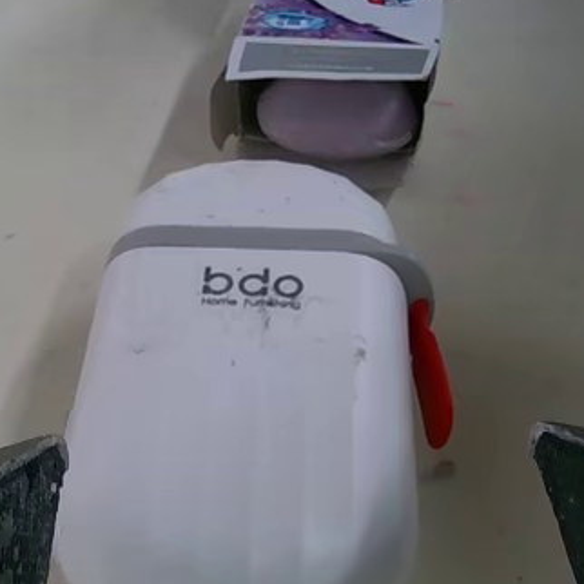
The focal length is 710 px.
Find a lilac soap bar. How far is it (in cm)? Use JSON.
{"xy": [318, 118], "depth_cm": 21.1}
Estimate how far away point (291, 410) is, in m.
0.124
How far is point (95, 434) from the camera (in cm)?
12.5
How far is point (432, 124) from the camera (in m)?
0.225
